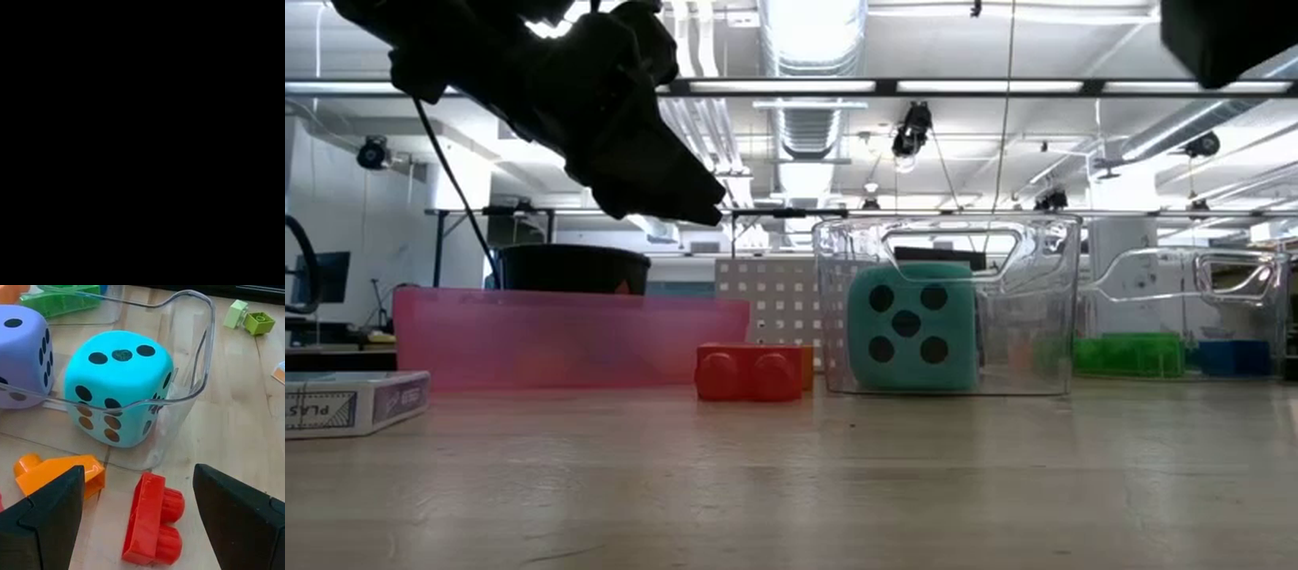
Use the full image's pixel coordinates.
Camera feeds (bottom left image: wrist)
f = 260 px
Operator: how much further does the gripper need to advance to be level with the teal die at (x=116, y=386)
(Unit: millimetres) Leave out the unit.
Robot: 103
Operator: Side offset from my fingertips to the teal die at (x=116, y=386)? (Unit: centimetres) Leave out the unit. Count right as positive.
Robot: -1.2
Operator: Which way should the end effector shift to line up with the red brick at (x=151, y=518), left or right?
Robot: right
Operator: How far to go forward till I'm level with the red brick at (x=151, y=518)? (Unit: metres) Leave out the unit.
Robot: 0.057
